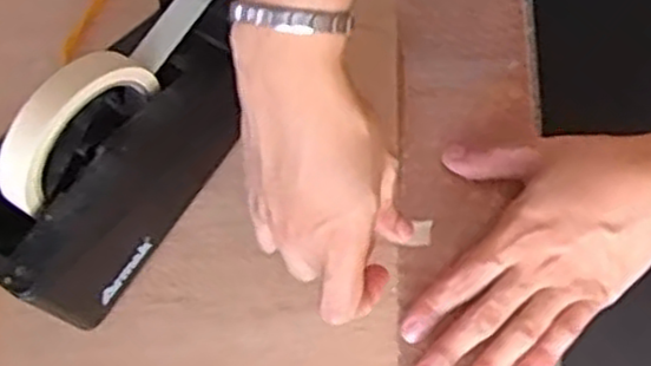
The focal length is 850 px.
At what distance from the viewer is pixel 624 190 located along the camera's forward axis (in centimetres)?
43.3

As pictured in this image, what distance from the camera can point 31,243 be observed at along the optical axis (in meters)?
0.442

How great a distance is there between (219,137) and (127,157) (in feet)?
0.231

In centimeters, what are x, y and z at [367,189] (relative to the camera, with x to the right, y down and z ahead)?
(2.1, 0.3, 41.9)

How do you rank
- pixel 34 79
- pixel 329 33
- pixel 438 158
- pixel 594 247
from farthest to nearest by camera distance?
pixel 34 79 → pixel 438 158 → pixel 594 247 → pixel 329 33

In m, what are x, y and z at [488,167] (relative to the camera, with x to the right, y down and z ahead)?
(0.096, -0.009, 0.495)

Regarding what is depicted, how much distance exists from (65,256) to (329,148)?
0.149m

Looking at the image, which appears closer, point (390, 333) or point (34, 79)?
point (390, 333)

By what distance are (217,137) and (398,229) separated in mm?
122

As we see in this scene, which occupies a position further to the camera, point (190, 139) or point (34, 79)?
point (34, 79)

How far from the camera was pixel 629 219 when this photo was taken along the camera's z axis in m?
0.441

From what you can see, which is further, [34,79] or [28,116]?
[34,79]

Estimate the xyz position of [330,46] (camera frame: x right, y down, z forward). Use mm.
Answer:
(3, -64, 396)

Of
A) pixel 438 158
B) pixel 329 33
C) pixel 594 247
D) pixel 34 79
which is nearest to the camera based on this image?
pixel 329 33

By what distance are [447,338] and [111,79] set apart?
22.7 cm

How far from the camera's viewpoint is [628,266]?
46.5 cm

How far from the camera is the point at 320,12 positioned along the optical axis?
15.25 inches

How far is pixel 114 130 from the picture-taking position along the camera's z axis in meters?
0.463

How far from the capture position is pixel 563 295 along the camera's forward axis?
1.516 feet

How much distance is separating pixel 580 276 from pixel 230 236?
0.685 ft

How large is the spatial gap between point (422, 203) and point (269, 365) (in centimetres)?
13.0

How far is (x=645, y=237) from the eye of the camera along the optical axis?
45.5 cm

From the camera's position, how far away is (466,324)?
1.532ft
